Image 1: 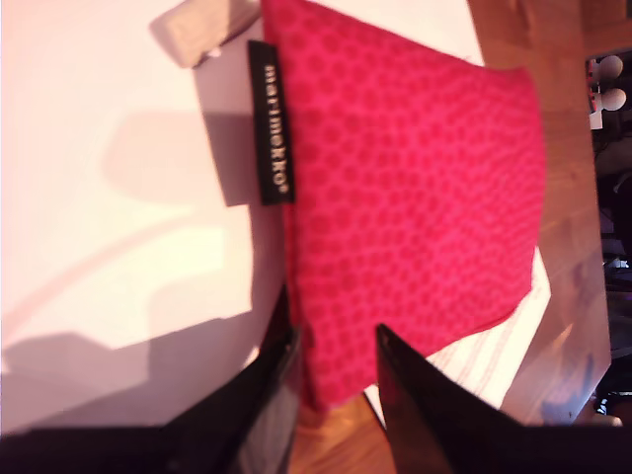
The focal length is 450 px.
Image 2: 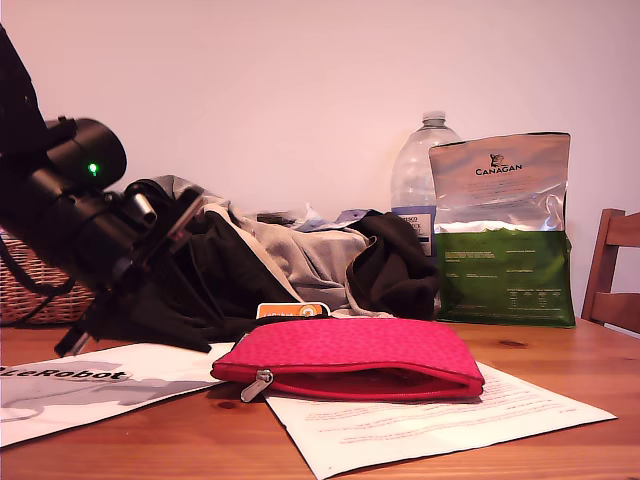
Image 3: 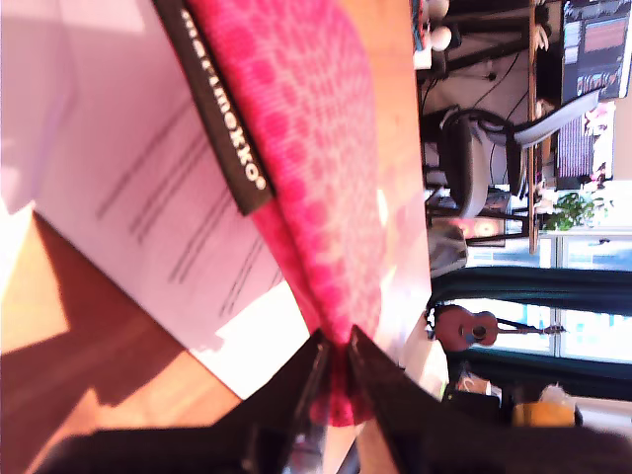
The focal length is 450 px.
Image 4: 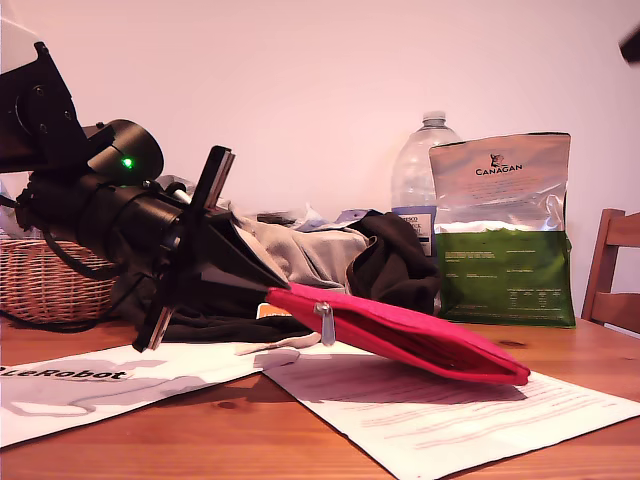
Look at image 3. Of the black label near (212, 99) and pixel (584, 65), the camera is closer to the black label near (212, 99).
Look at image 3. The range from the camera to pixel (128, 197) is 15.4 cm.
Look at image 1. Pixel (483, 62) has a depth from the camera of 29.5 cm.
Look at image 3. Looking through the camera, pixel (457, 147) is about 220.8 cm away.
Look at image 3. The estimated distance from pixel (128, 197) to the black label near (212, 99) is 7.6 cm.
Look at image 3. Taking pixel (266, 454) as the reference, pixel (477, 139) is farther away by 220.9 cm.
